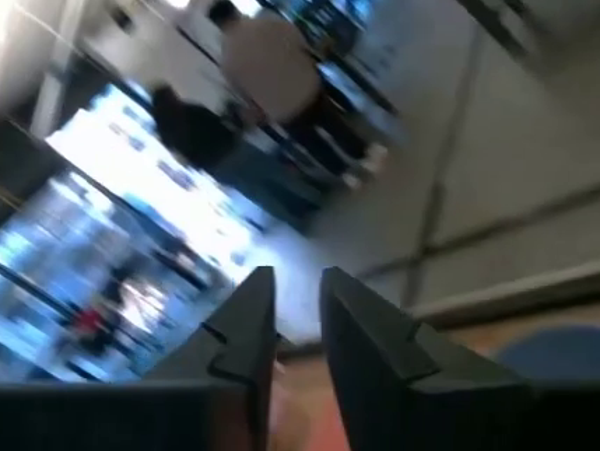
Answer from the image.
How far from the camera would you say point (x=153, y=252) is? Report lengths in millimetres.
4106 millimetres, roughly.
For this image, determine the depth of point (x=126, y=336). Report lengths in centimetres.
It's 397 centimetres away.
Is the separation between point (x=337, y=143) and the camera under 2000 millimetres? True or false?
False.
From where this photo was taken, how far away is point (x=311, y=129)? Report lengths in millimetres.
3161 millimetres, roughly.
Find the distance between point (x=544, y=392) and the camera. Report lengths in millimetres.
Its depth is about 41 millimetres.
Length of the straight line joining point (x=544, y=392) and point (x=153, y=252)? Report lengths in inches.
169 inches
